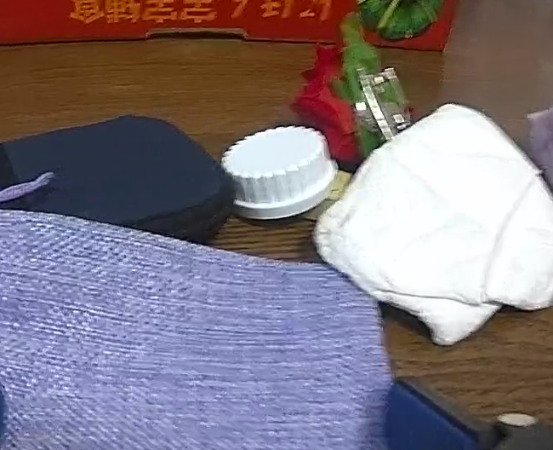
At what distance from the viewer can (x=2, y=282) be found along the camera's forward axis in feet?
0.514

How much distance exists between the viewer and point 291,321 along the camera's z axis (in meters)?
0.179

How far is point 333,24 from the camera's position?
1.237 ft

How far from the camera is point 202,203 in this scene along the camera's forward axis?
0.643ft

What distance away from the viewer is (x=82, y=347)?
0.514 feet

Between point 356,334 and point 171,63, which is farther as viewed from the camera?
point 171,63

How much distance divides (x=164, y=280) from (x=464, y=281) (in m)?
0.091

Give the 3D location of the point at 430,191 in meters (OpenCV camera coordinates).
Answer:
(0.052, -0.011, 0.211)

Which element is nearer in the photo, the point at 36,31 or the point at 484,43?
the point at 36,31

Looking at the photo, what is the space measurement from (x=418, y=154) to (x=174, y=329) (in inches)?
4.36

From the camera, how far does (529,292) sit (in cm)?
19.8

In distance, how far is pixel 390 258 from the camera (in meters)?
0.193

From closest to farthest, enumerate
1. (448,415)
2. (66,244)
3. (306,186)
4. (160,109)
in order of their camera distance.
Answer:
1. (448,415)
2. (66,244)
3. (306,186)
4. (160,109)

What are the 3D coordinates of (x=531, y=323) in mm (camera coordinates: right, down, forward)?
(85, 32, 198)

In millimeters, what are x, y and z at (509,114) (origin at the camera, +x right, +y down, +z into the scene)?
(130, -61, 334)

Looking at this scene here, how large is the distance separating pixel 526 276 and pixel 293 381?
9.0 cm

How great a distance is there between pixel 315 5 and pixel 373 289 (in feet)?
0.769

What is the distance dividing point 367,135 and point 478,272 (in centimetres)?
7.2

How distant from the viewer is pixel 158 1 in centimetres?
35.3

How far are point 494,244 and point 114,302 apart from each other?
12.4cm

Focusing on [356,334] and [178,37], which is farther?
[178,37]

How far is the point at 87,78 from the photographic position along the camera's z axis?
1.054 feet

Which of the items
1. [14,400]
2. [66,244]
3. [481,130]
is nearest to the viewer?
[14,400]
